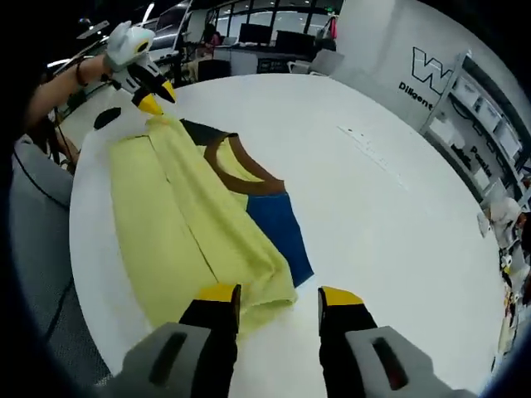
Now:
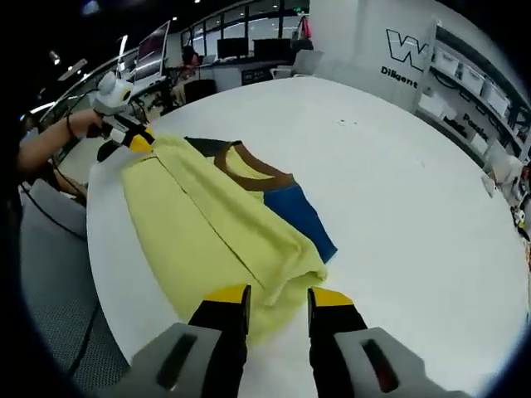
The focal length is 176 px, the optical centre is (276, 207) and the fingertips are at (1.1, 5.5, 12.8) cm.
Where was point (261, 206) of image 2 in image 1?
[242, 213]
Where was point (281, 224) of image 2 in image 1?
[259, 237]
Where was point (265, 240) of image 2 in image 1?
[239, 251]
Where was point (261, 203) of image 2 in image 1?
[243, 209]
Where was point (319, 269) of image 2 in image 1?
[289, 295]
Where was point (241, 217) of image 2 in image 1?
[220, 221]
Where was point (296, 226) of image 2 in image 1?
[274, 242]
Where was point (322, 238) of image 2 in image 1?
[299, 259]
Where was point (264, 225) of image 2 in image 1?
[241, 235]
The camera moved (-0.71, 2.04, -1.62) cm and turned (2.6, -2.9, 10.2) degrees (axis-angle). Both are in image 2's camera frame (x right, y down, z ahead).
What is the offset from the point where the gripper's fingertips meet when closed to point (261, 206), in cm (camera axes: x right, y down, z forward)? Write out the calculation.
In image 1: (242, 213)
Lens distortion: small
Without the rotation = (242, 213) rotated by (-2.6, 2.9, -10.2) degrees = (253, 226)
Disparity in y = 226 - 206 = 20 px
Pixels from centre = 226 - 207 = 19 px
Depth = (focal length * move down - pixels from centre * move ahead) / disparity = (176 * 2.04 - 19 * (-1.62)) / 20 = (359.04 - (-30.78)) / 20 = 389.82 / 20 = 19.5 cm
Right of the camera = (x - centre x) * depth / focal length = (261 - 276) * 19.5 / 176 = -1.7 cm
Down from the camera = (y - centre y) * depth / focal length = (206 - 207) * 19.5 / 176 = -0.1 cm
Offset = (right, down, depth) - fingertips = (-1.7, -0.1, 19.5) - (1.1, 5.5, 12.8) = (-2.8, -5.6, 6.7) cm
Between the fingers? no
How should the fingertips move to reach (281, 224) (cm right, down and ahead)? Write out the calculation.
In image 1: (259, 237)
Lens distortion: small
Without the rotation = (259, 237) rotated by (-2.6, 2.9, -10.2) degrees = (274, 247)
Disparity in y = 247 - 224 = 23 px
Pixels from centre = 247 - 207 = 40 px
Depth = (focal length * move down - pixels from centre * move ahead) / disparity = (176 * 2.04 - 40 * (-1.62)) / 23 = (359.04 - (-64.8)) / 23 = 423.84 / 23 = 18.4 cm
Right of the camera = (x - centre x) * depth / focal length = (281 - 276) * 18.4 / 176 = 0.5 cm
Down from the camera = (y - centre y) * depth / focal length = (224 - 207) * 18.4 / 176 = 1.8 cm
Offset = (right, down, depth) - fingertips = (0.5, 1.8, 18.4) - (1.1, 5.5, 12.8) = (-0.6, -3.7, 5.6) cm
Between the fingers? no
